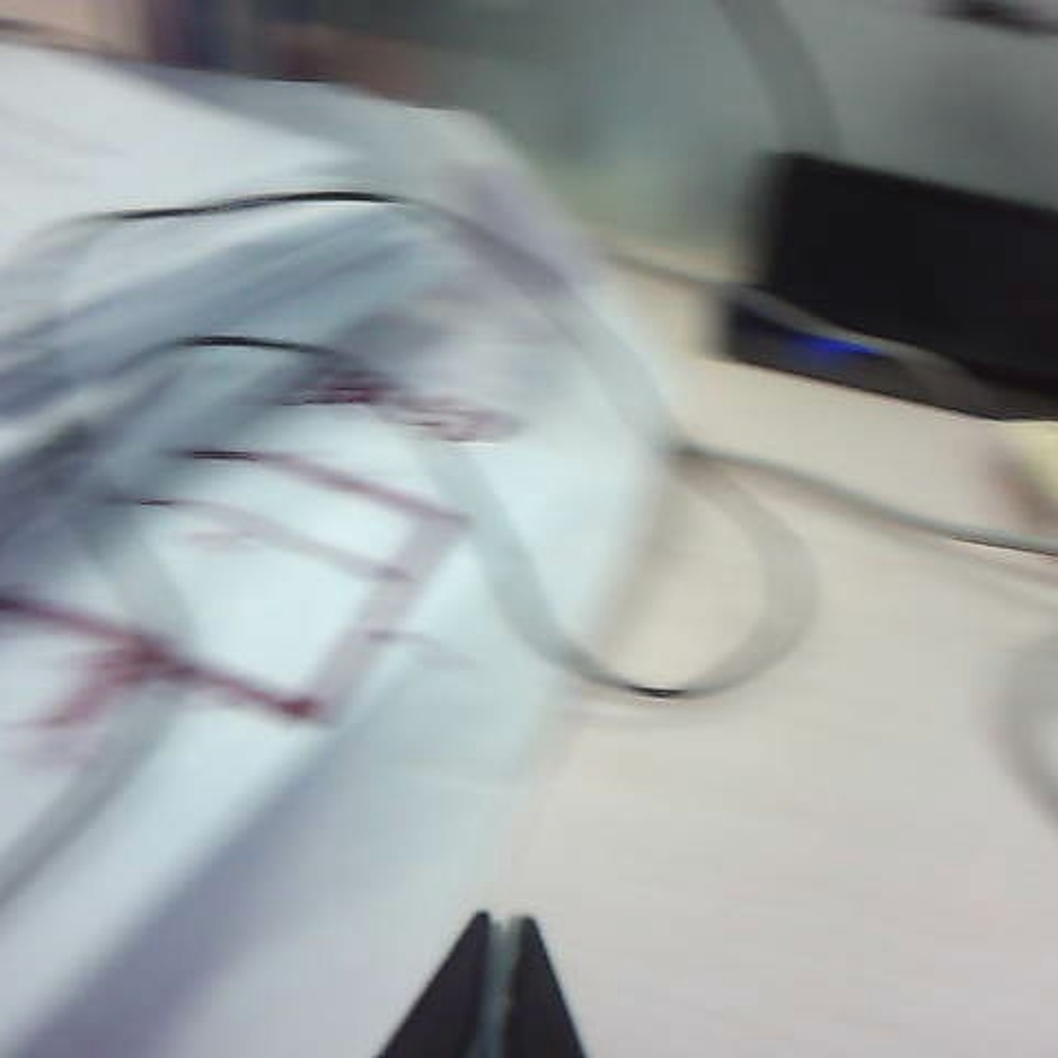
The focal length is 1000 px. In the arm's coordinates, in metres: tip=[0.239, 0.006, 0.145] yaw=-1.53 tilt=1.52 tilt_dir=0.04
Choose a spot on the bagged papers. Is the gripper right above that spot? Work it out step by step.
Bagged papers: pixel (166, 441)
Where the gripper would land: below the image
Gap right in the image ≈ -0.117 m
Gap up in the image ≈ 0.210 m
Image right, in the arm's axes = (cos(yaw), sin(yaw)) = (cos(-1.53), sin(-1.53)) = (0.041, -0.999)
Image up, in the arm's axes = (-sin(yaw), cos(yaw)) = (0.999, 0.041)
Move = gap right × image right + gap up × image up = -0.117 × (0.041, -0.999) + 0.210 × (0.999, 0.041) = (0.205, 0.125) m
New position = tip + move = (0.239, 0.006) + (0.205, 0.125) = (0.444, 0.131) m
Distance to move = √(0.205² + 0.125²) = 0.240 m
Lined up (within 0.02 m)? 0.240 ≥ 0.02, so no
